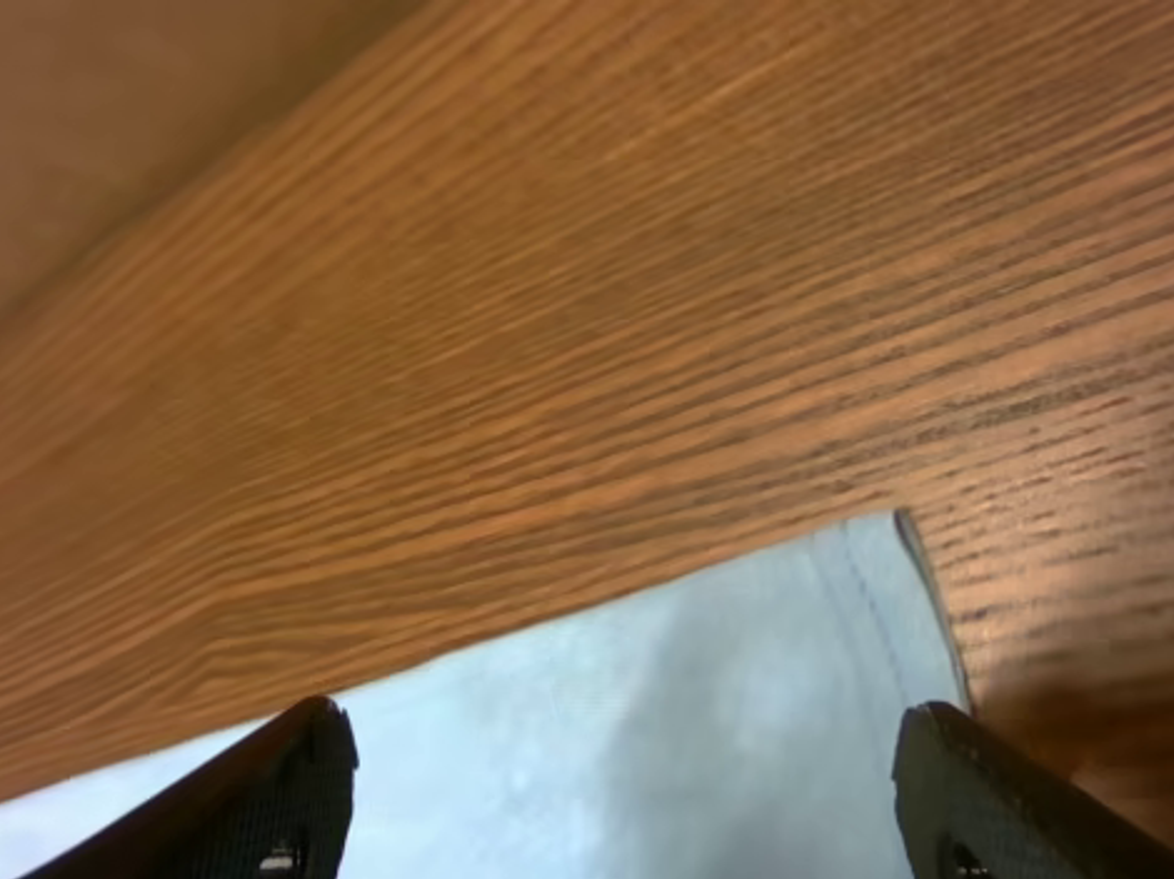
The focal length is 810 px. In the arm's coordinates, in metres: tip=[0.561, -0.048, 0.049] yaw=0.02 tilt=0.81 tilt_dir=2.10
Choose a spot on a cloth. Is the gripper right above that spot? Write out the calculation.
Cloth: pixel (638, 752)
Going straight down, the gripper lands at: (766, 715)
Gap right in the image ~ -0.025 m
Gap up in the image ~ -0.007 m
Image right, in the arm's axes = (cos(yaw), sin(yaw)) = (cos(0.02), sin(0.02)) = (1.000, 0.020)
Image up, in the arm's axes = (-sin(yaw), cos(yaw)) = (-0.020, 1.000)
Move = gap right * image right + gap up * image up = -0.025 * (1.000, 0.020) + (-0.007) * (-0.020, 1.000) = (-0.025, -0.007) m
New position = tip + move = (0.561, -0.048) + (-0.025, -0.007) = (0.536, -0.055) m
Length of the move = sqrt((-0.025)**2 + (-0.007)**2) = 0.026 m
Lined up (within 0.02 m)? 0.026 >= 0.02, so no
